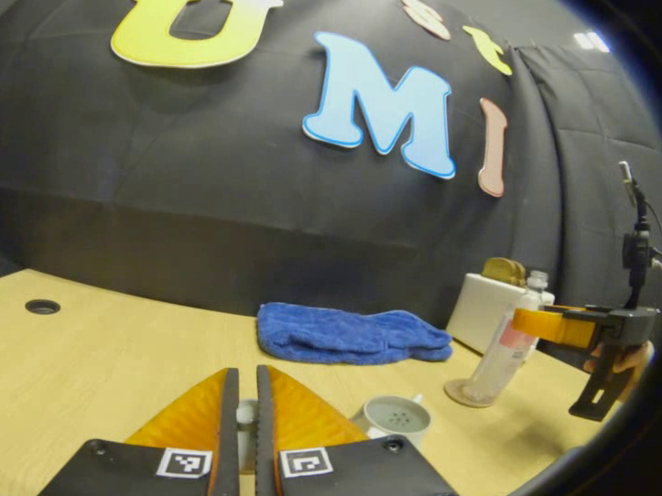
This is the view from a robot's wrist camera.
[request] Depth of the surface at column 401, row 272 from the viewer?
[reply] 65.8 centimetres.
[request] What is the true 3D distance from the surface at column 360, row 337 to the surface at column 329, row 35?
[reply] 74.5 centimetres.
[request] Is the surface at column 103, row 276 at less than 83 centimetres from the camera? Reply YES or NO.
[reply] YES.
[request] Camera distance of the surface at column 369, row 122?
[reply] 57.8 centimetres.
